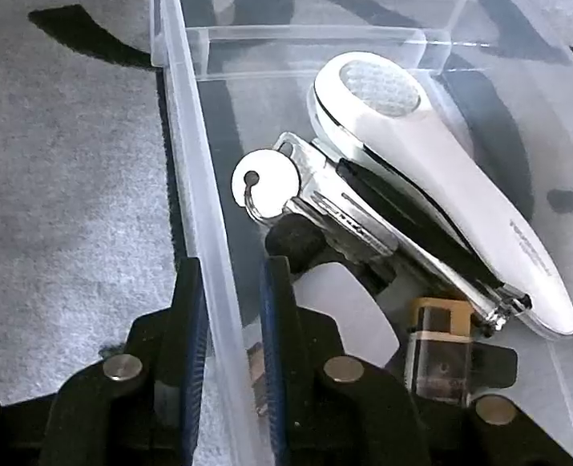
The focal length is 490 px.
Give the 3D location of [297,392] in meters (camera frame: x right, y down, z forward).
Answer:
(0.002, 0.028, 0.083)

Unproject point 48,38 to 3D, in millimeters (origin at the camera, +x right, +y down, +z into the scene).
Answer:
(-113, -90, 202)

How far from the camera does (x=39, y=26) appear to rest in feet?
0.67

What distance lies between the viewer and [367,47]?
0.740ft

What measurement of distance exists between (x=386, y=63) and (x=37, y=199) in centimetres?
14.8

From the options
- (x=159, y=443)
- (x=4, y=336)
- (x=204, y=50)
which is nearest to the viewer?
(x=159, y=443)

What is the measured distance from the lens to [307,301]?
13.9 centimetres

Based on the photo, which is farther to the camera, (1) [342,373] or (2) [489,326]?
(2) [489,326]

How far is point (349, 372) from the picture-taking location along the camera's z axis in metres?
0.08

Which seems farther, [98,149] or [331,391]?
[98,149]

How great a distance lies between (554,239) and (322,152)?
4.77 inches

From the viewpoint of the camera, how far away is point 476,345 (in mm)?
167

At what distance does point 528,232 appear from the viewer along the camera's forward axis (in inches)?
7.13

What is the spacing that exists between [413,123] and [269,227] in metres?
0.07

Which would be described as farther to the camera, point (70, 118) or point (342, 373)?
point (70, 118)

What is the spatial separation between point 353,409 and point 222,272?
0.05 metres

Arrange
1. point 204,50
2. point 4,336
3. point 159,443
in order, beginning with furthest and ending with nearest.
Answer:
point 204,50, point 4,336, point 159,443

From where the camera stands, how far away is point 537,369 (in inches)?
7.17

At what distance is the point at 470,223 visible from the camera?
17.5 cm

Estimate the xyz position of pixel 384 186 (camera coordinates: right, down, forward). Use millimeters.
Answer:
(36, -16, 179)

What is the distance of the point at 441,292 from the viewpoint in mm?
179

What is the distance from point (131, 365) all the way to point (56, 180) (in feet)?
0.38

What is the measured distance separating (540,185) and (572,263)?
4.1cm
